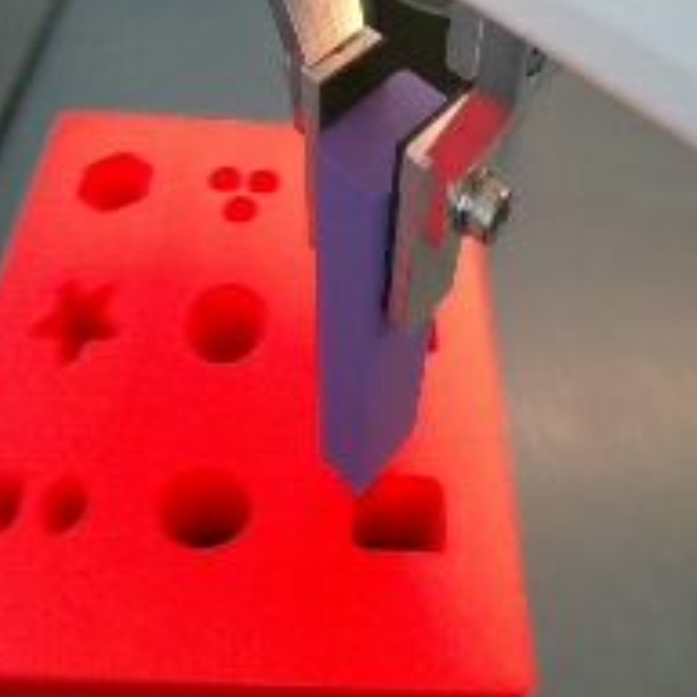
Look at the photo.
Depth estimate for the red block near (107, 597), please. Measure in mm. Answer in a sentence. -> It's 198 millimetres away.
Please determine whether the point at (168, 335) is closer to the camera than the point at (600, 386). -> Yes
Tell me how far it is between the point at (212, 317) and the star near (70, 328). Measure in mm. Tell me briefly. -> Roughly 66 millimetres in a straight line.
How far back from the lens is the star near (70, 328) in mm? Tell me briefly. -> 265 millimetres.
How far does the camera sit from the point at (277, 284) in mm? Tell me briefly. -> 272 millimetres from the camera.
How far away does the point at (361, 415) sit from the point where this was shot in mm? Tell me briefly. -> Estimated at 165 millimetres.
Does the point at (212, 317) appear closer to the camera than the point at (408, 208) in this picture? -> No
